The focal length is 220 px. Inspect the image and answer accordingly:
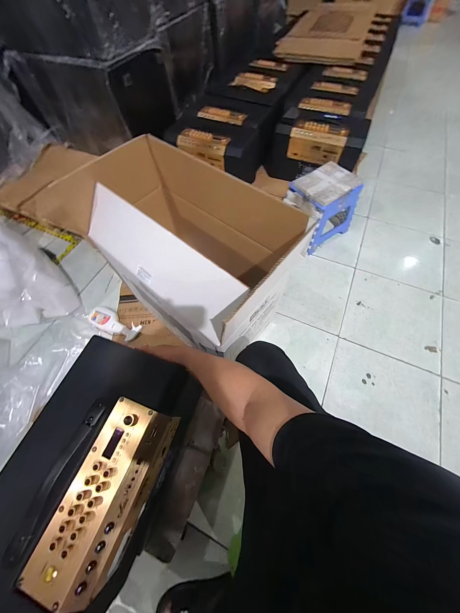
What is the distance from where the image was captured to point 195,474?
0.618 m

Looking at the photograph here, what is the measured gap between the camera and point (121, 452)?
409mm

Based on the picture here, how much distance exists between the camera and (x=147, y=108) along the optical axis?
111.6 cm

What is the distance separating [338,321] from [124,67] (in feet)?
4.774

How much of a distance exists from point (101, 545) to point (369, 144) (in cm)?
248.6

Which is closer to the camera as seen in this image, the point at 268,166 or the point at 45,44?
the point at 45,44

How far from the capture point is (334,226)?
1.235 m

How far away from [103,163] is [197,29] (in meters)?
1.561

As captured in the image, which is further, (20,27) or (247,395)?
(20,27)

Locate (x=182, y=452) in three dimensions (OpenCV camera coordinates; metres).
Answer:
(-0.141, 0.428, 0.643)

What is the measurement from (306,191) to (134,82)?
37.26 inches

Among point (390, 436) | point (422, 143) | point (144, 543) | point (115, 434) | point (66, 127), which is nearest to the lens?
point (115, 434)

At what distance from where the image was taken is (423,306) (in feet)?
3.273

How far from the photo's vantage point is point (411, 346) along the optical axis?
93.2 centimetres

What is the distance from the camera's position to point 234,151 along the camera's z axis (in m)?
1.128

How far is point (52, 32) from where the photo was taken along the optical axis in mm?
985

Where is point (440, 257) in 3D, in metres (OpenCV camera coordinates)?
(1.083, -0.254, 1.129)

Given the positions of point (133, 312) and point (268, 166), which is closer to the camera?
point (133, 312)

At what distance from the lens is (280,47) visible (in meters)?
1.590

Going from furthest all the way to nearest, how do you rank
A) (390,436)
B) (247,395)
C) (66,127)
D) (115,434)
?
1. (66,127)
2. (390,436)
3. (115,434)
4. (247,395)

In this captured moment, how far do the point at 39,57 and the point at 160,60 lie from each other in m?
0.562

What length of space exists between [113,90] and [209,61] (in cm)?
104.1

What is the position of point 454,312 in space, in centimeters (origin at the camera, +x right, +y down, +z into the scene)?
(101.2, 2.9, 98.7)
